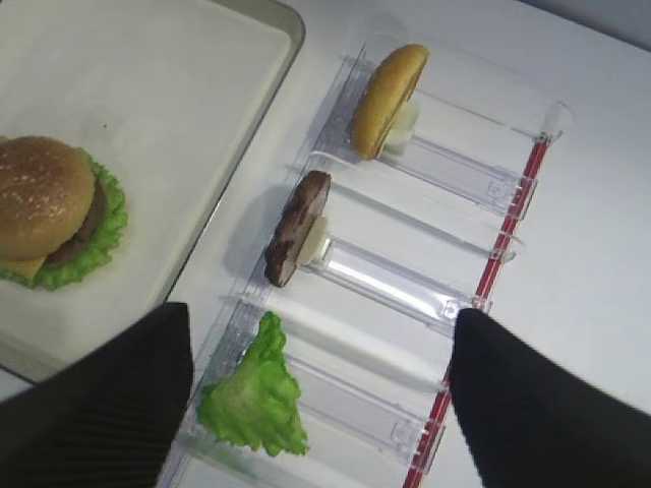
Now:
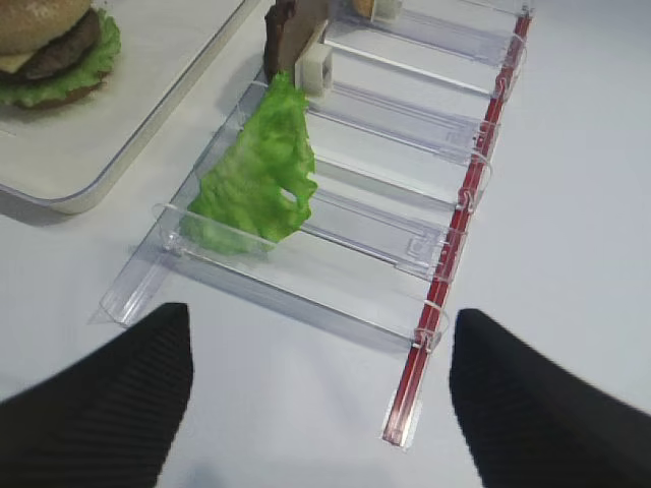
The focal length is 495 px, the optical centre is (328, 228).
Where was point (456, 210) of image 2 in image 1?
[439, 393]
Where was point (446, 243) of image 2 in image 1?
[425, 433]
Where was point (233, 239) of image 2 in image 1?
[240, 442]
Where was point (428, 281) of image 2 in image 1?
[407, 469]
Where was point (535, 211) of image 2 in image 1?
hidden
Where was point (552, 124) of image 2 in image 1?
[544, 290]
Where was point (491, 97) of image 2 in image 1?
[490, 254]
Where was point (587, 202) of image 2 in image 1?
hidden
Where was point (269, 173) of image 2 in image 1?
[268, 423]
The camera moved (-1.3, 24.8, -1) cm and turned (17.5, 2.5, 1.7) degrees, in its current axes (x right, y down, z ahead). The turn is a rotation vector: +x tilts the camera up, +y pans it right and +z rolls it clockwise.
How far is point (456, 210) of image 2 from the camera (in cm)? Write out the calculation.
In image 1: (439, 393)
Lens distortion: small
Corrected for the turn = (439, 393) rotated by (-17.5, -2.5, -1.7) degrees = (441, 580)
Parallax in y = 580 - 210 = 370 px
Pixels from centre = 580 - 228 = 352 px
Depth = (focal length * move down - pixels from centre * move ahead) / parallax = (495 * 24.8 - 352 * (-1)) / 370 = (12276 - (-352)) / 370 = 12628 / 370 = 34.1 cm
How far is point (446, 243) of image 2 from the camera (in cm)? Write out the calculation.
In image 1: (425, 433)
Lens distortion: small
Corrected for the turn = (425, 433) rotated by (-17.5, -2.5, -1.7) degrees = (430, 637)
Parallax in y = 637 - 243 = 394 px
Pixels from centre = 637 - 228 = 409 px
Depth = (focal length * move down - pixels from centre * move ahead) / parallax = (495 * 24.8 - 409 * (-1)) / 394 = (12276 - (-409)) / 394 = 12685 / 394 = 32.2 cm
